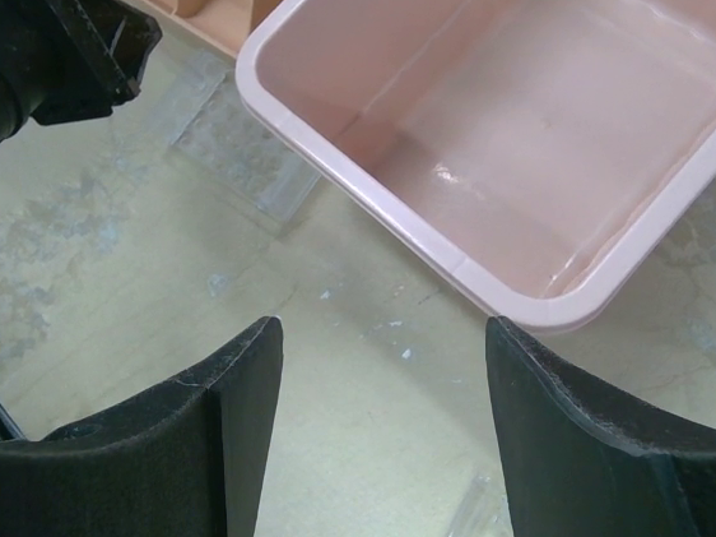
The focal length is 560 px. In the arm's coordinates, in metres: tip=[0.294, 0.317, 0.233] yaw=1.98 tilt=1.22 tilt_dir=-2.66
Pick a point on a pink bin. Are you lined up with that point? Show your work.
Pink bin: pixel (522, 96)
Spot straight below the gripper: (453, 398)
Gap right in the picture ≈ 0.059 m
Gap up in the picture ≈ 0.209 m
Picture right, in the arm's axes = (cos(yaw), sin(yaw)) = (cos(1.98), sin(1.98)) = (-0.398, 0.917)
Picture up, in the arm's axes = (-sin(yaw), cos(yaw)) = (-0.917, -0.398)
Move = gap right × picture right + gap up × picture up = 0.059 × (-0.398, 0.917) + 0.209 × (-0.917, -0.398) = (-0.215, -0.029) m
Target = tip + move = (0.294, 0.317) + (-0.215, -0.029) = (0.079, 0.288) m
Length of the move = √((-0.215)² + (-0.029)²) = 0.217 m
Lined up (within 0.02 m)? 0.217 ≥ 0.02, so no
